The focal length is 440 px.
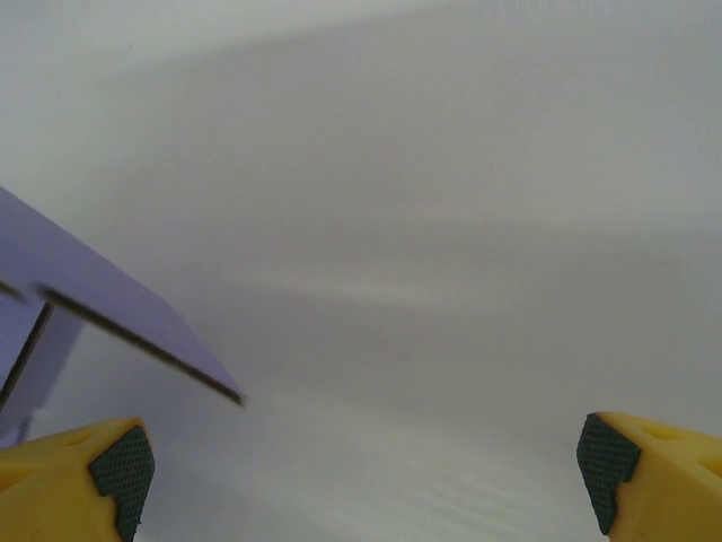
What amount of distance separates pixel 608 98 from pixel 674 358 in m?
0.105

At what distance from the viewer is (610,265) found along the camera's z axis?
0.158 m

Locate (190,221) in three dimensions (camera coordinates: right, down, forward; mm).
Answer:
(-101, -28, 257)

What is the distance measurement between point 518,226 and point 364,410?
0.096 meters

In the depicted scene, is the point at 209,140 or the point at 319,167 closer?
the point at 319,167

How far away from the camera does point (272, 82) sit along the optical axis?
26.7 cm

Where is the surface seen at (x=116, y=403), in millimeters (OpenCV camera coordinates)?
(-132, 71, 234)

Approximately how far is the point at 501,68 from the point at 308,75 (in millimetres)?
111

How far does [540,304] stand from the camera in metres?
0.164

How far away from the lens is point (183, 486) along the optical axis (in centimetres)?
20.1

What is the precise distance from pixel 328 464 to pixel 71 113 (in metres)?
0.356

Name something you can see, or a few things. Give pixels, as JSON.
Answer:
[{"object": "purple card", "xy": [125, 322]}]

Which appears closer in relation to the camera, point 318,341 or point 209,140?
point 318,341

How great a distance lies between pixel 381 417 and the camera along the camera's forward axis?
0.571ft

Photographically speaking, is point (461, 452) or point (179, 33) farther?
point (179, 33)

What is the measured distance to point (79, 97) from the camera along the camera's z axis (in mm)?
362

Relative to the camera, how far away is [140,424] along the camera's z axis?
0.092m

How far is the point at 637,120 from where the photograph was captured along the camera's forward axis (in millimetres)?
170
